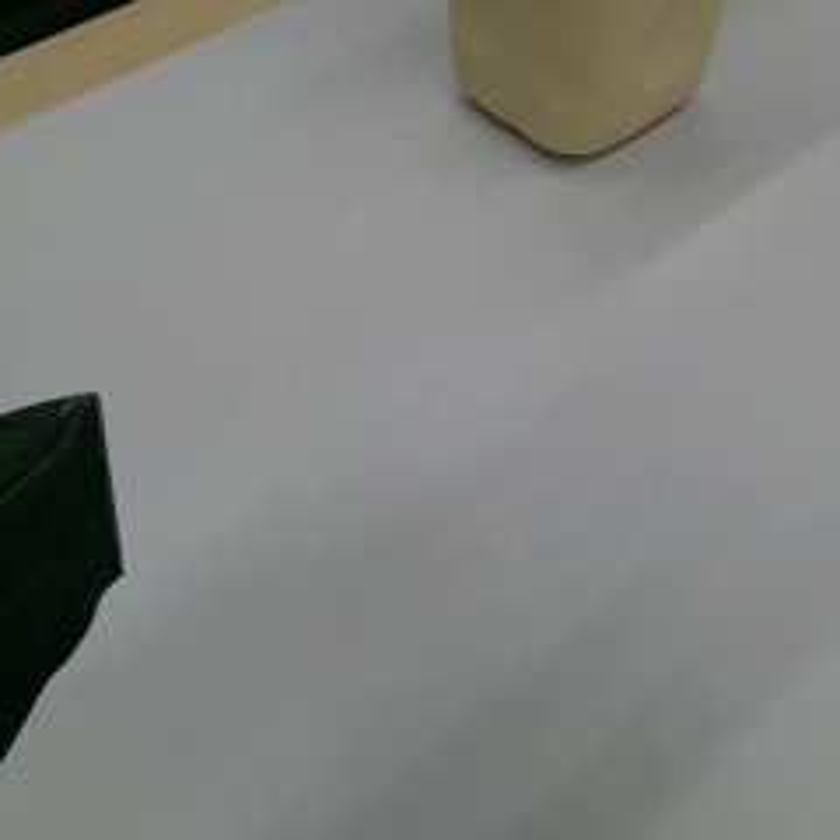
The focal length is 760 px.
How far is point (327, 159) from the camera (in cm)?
30.6
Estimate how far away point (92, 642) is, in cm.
20.3
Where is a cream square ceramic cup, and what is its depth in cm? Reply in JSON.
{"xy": [579, 68], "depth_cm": 25.9}
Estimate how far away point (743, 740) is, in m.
0.181
